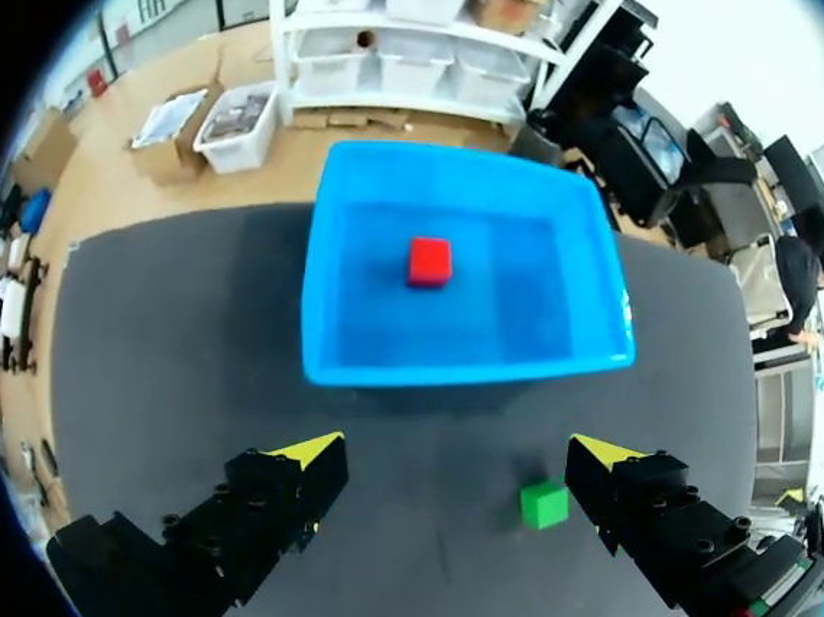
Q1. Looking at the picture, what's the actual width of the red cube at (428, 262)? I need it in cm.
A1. 3.2 cm.

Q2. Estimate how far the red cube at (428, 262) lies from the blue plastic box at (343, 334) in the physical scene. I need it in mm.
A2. 83 mm.

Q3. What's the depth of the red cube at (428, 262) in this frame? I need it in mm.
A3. 217 mm.

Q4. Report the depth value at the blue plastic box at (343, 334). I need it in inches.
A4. 8.6 in.

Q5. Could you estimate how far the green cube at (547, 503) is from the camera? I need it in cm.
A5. 20.5 cm.

